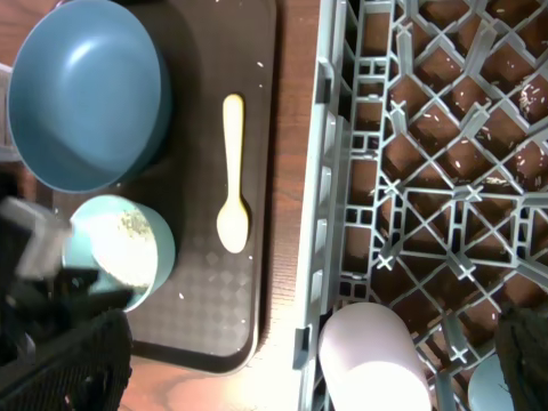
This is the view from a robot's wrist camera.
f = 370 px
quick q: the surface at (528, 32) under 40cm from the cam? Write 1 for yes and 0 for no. 1
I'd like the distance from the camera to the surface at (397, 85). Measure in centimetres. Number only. 32.5
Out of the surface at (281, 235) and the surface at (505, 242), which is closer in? surface at (505, 242)
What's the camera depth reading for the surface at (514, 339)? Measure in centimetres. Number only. 8.3
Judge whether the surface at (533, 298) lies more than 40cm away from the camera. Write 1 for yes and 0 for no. 0
